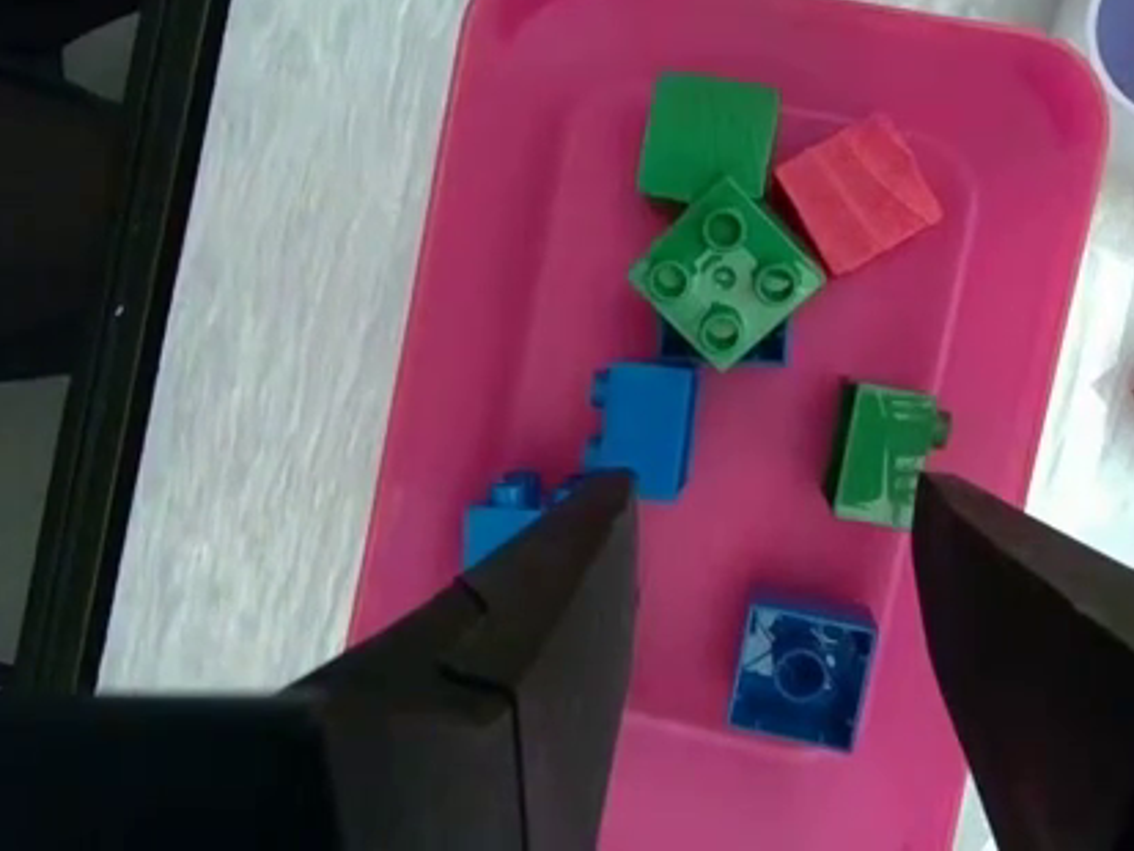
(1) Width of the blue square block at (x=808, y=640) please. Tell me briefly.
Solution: 3.3 cm wide.
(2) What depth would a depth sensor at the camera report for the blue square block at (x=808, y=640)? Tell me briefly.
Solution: Around 22.8 cm.
